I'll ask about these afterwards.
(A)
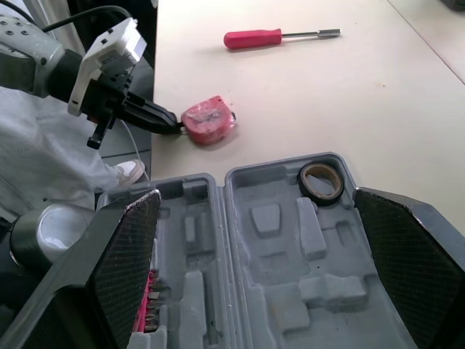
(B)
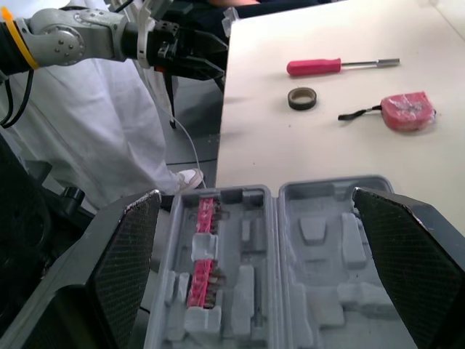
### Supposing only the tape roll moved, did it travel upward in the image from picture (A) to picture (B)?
Yes.

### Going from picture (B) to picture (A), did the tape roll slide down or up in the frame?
Down.

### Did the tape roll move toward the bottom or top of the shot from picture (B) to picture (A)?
Bottom.

